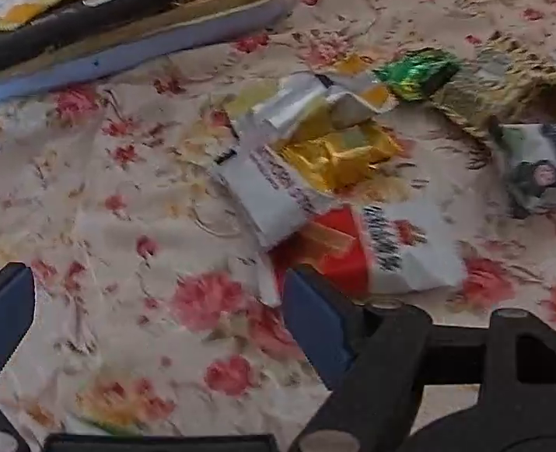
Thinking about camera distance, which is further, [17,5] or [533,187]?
[17,5]

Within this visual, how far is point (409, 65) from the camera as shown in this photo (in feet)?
0.954

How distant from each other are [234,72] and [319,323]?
0.714ft

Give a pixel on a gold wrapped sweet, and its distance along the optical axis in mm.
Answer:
(342,153), 244 mm

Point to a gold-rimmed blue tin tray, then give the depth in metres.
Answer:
(71, 75), 0.288 metres

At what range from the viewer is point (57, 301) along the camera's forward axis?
0.713 feet

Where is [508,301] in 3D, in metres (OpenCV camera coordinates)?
(0.092, 0.032, 0.216)

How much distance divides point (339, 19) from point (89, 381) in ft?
0.821

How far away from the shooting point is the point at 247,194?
232mm

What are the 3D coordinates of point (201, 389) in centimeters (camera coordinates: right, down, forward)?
(-2.5, 5.8, 19.7)

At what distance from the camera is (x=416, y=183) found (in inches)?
10.10

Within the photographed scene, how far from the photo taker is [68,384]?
0.195 m

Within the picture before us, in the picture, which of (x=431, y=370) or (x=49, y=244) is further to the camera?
(x=49, y=244)

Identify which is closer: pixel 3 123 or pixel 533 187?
pixel 533 187

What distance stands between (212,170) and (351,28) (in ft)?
0.444

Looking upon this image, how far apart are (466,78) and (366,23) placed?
8.7 centimetres

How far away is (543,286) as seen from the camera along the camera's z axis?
0.219 meters

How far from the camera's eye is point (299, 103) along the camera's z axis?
265 millimetres

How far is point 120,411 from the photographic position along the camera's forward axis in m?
0.190
